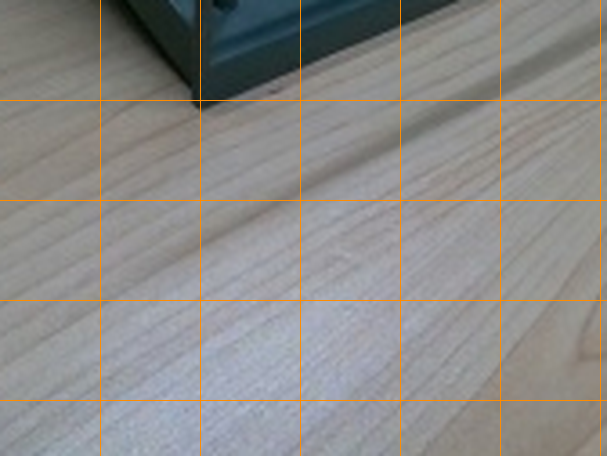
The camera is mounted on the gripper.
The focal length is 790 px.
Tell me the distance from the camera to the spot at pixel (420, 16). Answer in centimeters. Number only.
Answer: 26.5
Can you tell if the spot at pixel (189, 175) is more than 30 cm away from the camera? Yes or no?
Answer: No.
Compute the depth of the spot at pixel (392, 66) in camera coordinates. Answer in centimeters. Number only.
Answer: 24.2
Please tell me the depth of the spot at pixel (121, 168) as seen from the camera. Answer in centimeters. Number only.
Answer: 19.2
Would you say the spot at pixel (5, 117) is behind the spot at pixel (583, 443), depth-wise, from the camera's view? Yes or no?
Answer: Yes.
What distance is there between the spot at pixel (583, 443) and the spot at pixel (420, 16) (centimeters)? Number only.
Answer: 15.8
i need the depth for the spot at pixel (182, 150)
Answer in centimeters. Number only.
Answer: 20.0
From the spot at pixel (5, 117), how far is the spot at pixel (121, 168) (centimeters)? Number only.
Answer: 3.5
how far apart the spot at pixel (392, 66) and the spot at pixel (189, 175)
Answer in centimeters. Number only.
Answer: 8.1
